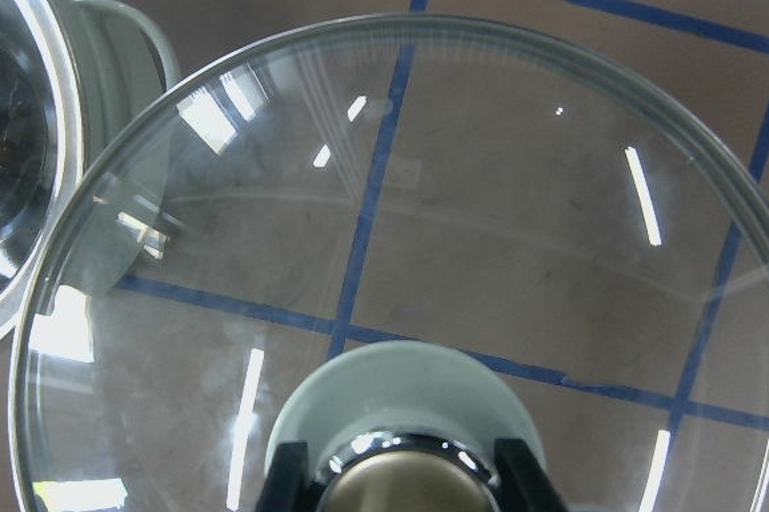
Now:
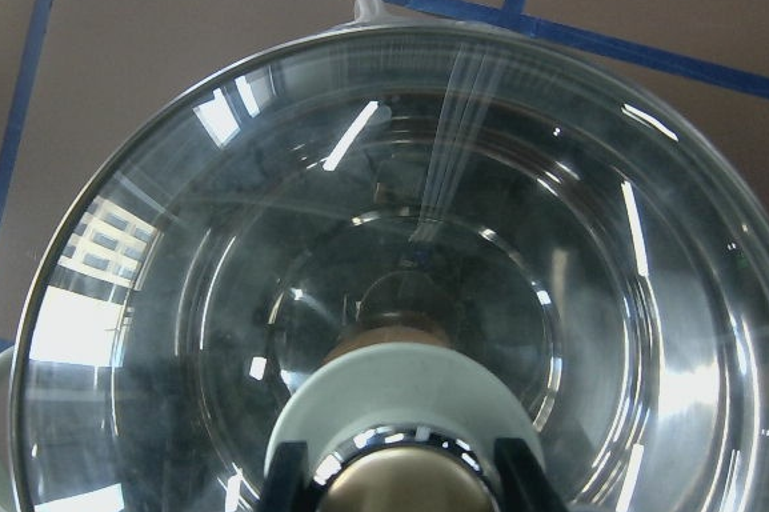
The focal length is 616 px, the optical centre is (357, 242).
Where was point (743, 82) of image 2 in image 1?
out of view
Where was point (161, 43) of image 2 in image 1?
out of view
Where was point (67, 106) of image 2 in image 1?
out of view
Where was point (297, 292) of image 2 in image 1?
out of view
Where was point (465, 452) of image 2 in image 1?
moved
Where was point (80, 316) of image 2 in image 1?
out of view
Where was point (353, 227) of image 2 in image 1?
out of view
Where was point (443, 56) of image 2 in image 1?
out of view
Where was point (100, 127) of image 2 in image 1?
out of view
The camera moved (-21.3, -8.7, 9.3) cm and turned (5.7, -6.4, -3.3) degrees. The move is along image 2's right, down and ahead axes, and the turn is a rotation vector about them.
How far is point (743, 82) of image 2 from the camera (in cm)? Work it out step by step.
Match in image 1: out of view, so can't triangulate
Depth ≈ 29.7 cm
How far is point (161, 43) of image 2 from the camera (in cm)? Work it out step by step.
Match in image 1: out of view, so can't triangulate
Depth ≈ 32.6 cm
